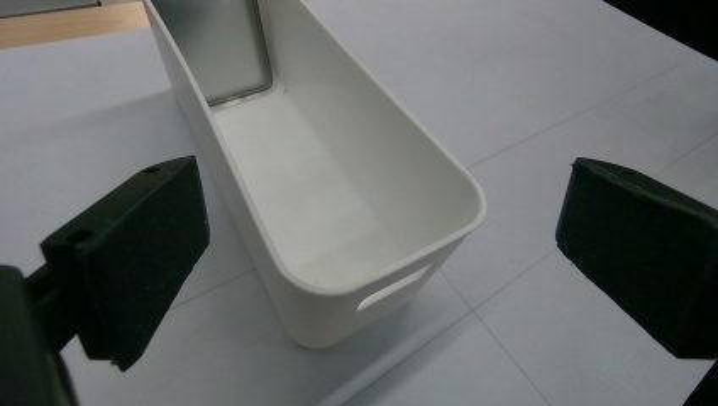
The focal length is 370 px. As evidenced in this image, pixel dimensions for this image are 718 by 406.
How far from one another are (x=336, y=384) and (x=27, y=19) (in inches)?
18.98

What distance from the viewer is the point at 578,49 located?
1.530 feet

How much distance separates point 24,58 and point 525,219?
442 mm

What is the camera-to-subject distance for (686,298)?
62mm

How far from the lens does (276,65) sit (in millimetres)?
322

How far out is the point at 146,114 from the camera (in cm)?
29.5

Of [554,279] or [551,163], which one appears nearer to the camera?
[554,279]

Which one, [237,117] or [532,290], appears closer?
[532,290]

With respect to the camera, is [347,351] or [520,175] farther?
[520,175]

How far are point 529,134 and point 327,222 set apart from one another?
22.1 cm

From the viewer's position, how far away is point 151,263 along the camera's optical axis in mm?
70

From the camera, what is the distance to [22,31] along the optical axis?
0.37 meters

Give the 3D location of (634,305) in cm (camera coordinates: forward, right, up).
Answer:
(7.2, 5.4, -2.0)

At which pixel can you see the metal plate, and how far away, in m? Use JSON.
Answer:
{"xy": [219, 51], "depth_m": 0.294}

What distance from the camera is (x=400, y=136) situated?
20.2cm

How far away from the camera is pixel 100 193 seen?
246 mm

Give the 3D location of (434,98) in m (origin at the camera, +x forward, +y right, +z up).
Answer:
(0.362, 0.074, 0.103)

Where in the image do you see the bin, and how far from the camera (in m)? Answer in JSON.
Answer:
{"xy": [339, 195], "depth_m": 0.269}

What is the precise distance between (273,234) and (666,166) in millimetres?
370
